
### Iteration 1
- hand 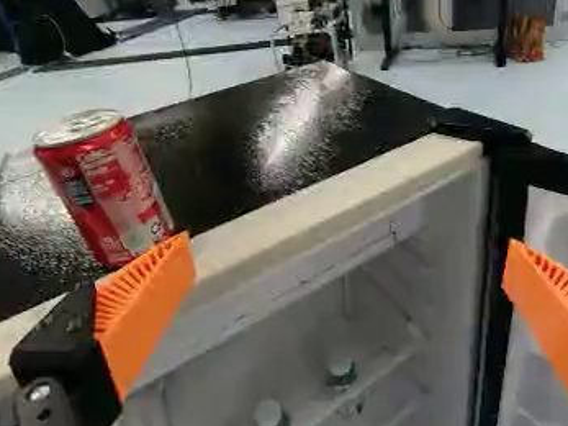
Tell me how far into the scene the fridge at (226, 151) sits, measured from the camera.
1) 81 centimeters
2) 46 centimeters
2
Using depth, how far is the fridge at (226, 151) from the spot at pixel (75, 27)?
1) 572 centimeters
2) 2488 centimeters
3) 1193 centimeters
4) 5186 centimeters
1
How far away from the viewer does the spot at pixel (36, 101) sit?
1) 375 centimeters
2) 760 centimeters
1

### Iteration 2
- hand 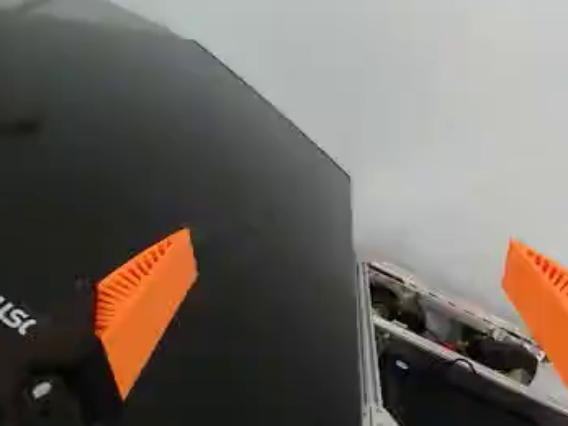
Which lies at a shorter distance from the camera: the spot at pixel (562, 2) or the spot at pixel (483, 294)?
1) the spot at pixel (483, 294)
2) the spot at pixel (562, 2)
2
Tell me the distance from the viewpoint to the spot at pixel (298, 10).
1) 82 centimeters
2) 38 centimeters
1
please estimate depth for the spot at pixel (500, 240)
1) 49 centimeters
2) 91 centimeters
2

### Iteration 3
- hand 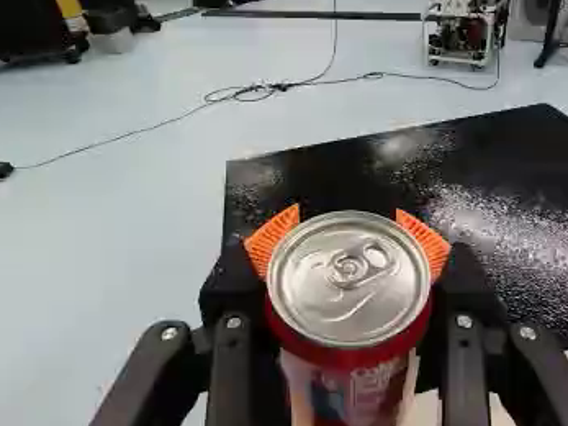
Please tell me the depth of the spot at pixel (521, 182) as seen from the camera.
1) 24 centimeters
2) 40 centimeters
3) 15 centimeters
2
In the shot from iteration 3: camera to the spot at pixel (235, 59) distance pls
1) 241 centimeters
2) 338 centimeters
2

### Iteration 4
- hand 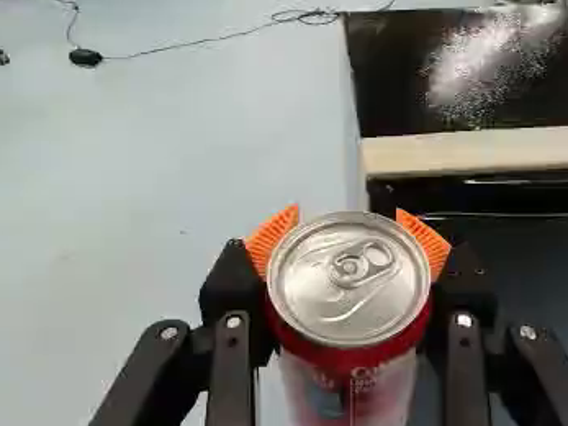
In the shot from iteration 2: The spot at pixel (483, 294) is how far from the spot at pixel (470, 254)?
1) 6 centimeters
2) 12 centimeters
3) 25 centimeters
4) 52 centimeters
2
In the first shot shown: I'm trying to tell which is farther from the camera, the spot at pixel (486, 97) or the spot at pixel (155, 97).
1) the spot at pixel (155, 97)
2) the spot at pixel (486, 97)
1
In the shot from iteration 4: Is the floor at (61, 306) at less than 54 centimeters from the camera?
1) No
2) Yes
1
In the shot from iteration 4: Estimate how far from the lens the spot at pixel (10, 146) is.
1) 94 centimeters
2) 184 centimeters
2
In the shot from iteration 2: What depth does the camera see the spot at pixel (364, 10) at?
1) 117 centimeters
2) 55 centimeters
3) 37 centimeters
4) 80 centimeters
4
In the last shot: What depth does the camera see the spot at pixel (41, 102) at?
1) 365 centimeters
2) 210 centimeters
2
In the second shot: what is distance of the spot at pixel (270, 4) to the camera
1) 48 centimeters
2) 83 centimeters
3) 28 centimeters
2
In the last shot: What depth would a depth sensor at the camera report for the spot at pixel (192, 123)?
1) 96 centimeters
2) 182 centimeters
2
